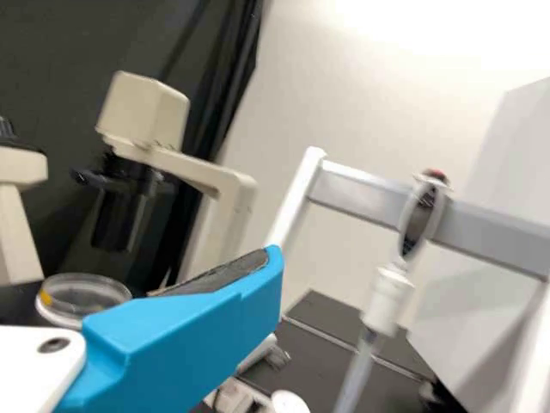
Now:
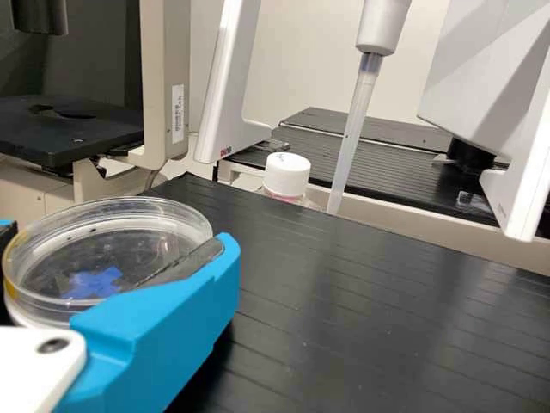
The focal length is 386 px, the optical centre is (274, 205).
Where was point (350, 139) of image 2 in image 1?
[350, 400]
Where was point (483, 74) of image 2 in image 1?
[465, 337]
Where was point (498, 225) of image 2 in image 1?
out of view
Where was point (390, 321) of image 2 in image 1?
out of view
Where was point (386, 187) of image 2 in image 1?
out of view
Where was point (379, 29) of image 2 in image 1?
[382, 319]
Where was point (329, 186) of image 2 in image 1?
out of view
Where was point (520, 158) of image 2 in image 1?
out of view
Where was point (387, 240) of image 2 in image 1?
out of view
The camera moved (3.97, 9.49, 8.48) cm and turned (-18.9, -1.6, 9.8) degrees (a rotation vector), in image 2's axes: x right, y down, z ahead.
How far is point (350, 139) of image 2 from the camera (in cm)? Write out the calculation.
Match in image 1: (350, 400)
Lens distortion: small
With the camera's turn undone = (350, 400) rotated by (18.9, 1.6, -9.8) degrees = (373, 245)
Parallax in y = 245 - 139 = 106 px
Pixels from centre = 245 - 205 = 40 px
Depth = (focal length · move down - pixels from centre · move ahead) / parallax = (386 · 9.49 - 40 · 8.48) / 106 = (3663.14 - 339.2) / 106 = 3323.94 / 106 = 31.4 cm
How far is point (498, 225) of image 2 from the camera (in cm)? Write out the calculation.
Match in image 1: out of view, so can't triangulate
Depth ≈ 33.8 cm
